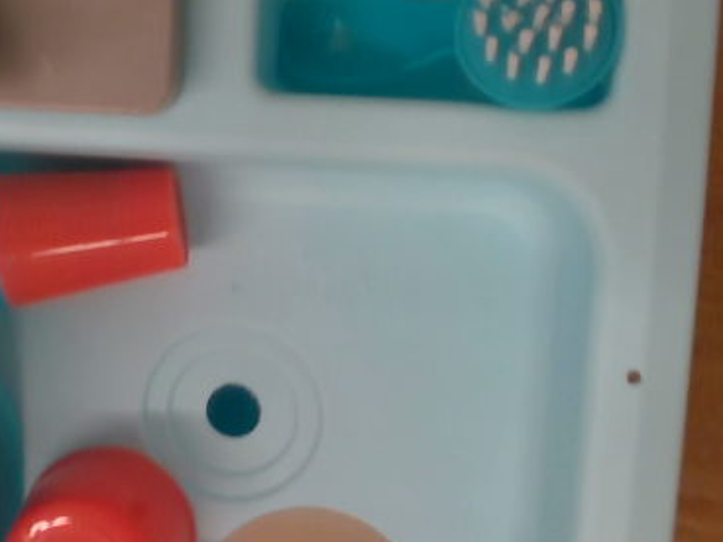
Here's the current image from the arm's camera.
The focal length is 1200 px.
I'd like the distance from the camera to point (454, 34). (Unit: inches) A rough figure will do.
12 inches

I'd like the distance from the camera to point (543, 279). (Unit: inches) A rough figure will do.
15 inches

I'd like the distance from the camera to point (228, 372). (Unit: inches) A rough figure will do.
15 inches

I'd like the distance from the camera to point (419, 258). (Unit: inches) A rough figure will do.
15 inches

I'd like the distance from the camera to point (621, 401). (Unit: inches) A rough figure will do.
13 inches

I'd like the distance from the camera to point (667, 513). (Unit: inches) A rough figure will do.
13 inches

